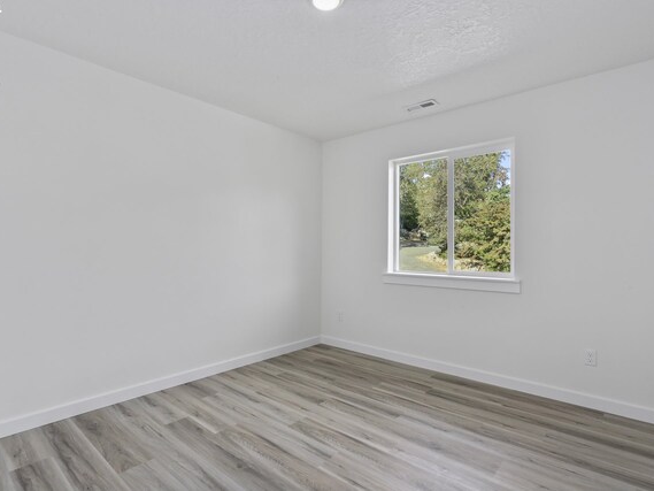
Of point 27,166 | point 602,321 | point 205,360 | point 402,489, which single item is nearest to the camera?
point 402,489

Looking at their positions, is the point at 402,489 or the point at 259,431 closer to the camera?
the point at 402,489

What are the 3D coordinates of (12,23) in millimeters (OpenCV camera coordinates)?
(-1829, -1287, 2105)

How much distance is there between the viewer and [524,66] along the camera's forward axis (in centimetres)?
263

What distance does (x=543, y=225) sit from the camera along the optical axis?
2.97 meters

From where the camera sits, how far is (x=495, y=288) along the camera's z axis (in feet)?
10.4

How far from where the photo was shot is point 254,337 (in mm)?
3710

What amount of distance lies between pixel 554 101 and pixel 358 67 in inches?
61.8

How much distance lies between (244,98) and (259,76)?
0.46 meters

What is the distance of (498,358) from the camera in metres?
3.17

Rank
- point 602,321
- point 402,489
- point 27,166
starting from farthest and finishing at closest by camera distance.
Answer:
point 602,321, point 27,166, point 402,489

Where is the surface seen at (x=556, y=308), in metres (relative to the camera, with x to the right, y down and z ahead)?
(1.76, 0.49, 2.90)

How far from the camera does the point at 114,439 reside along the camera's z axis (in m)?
2.18

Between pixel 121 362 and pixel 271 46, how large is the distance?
8.08ft

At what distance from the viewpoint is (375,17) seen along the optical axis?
82.0 inches

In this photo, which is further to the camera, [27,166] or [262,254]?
[262,254]

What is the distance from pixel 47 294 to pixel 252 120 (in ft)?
7.57

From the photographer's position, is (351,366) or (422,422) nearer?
(422,422)

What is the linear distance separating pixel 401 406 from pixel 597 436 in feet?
3.88

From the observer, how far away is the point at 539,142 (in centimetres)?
299

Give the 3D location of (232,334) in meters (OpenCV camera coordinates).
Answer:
(-0.90, 0.84, 3.50)

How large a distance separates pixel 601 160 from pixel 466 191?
102 centimetres

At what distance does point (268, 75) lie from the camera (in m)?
2.75
